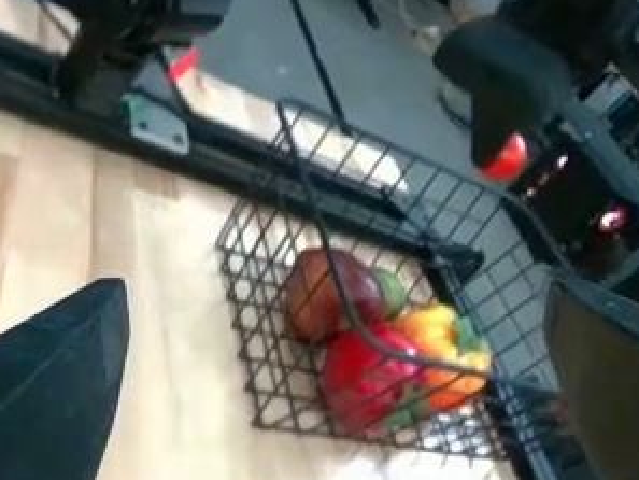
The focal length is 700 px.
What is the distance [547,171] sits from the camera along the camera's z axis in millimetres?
3440

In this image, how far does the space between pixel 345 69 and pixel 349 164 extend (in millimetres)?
2765

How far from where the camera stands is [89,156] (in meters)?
0.517

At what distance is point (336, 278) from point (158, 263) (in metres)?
0.144

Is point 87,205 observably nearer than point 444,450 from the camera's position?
Yes

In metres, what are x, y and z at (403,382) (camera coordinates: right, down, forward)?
(0.052, 0.089, 0.450)

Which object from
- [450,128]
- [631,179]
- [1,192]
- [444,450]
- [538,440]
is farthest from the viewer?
[450,128]

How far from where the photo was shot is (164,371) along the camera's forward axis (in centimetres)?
42.3

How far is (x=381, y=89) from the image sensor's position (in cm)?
354.9

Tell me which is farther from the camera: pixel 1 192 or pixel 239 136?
pixel 239 136

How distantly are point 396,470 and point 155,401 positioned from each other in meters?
0.181

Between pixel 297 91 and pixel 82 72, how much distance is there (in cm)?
251.2

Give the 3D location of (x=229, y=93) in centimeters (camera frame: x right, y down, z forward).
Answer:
(-9.4, -15.1, 71.5)

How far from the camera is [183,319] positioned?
1.520ft

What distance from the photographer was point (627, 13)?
0.357m

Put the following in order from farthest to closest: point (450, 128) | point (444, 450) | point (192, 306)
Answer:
1. point (450, 128)
2. point (444, 450)
3. point (192, 306)

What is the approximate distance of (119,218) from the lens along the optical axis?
1.610ft

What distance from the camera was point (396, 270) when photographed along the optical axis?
651 millimetres

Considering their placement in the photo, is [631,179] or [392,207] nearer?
[392,207]

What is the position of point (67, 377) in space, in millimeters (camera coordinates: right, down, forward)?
(-30, 16, 82)

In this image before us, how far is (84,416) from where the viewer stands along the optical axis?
88 mm

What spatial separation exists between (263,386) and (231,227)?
148 millimetres

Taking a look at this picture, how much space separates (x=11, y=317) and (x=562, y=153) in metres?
3.321
